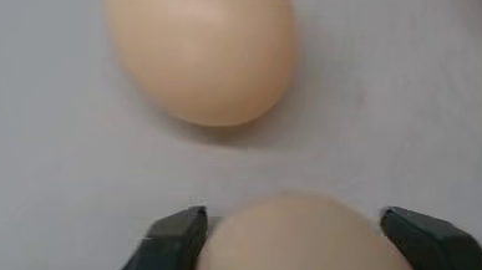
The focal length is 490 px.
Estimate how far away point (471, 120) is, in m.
0.113
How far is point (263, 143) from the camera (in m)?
0.114
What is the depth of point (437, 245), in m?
0.078
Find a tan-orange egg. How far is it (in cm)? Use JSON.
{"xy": [199, 4], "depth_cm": 9.0}
